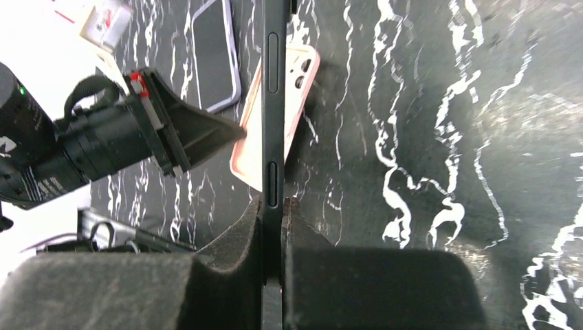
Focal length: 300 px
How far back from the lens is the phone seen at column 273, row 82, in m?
0.10
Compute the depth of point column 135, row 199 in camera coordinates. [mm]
559
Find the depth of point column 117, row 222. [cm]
61
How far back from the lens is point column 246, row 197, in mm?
374
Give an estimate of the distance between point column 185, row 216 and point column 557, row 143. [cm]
43
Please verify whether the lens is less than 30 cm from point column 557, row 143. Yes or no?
Yes.
